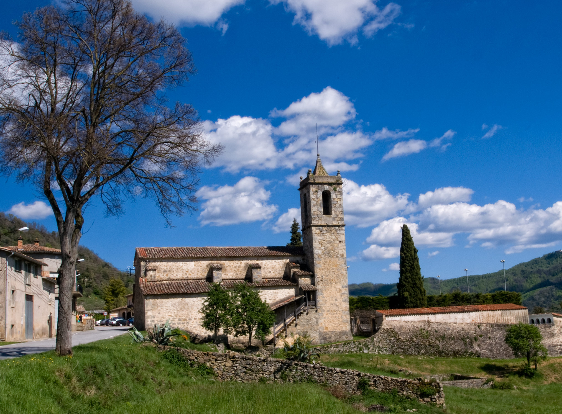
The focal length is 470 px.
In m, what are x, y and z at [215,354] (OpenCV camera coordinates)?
(-2.46, 5.53, 17.63)

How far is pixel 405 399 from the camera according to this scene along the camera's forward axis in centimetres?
1600

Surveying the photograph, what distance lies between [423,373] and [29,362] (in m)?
22.3

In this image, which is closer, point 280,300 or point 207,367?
point 207,367

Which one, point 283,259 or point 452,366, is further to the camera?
point 283,259

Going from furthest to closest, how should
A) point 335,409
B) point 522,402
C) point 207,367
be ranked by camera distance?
point 522,402, point 207,367, point 335,409

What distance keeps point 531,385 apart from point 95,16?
28.2m

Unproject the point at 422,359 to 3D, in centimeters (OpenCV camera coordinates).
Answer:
(918, 987, 3070)

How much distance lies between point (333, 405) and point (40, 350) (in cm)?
1144

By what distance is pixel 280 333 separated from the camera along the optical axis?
108 feet

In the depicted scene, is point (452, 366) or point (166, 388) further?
point (452, 366)

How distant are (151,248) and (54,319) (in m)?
10.6

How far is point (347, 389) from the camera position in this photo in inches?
674

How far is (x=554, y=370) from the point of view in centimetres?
2917

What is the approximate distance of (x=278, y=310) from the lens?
3378 centimetres

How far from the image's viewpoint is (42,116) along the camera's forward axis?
1369cm

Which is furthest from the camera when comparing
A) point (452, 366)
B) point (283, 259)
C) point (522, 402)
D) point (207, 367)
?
point (283, 259)

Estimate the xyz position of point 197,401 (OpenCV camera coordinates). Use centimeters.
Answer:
(-218, 509, 1238)

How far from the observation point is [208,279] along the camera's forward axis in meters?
34.1

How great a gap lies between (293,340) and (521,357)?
1551cm

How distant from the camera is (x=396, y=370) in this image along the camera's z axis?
27.0 meters

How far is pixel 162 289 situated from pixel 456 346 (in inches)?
806

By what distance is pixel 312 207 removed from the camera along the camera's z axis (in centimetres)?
3653
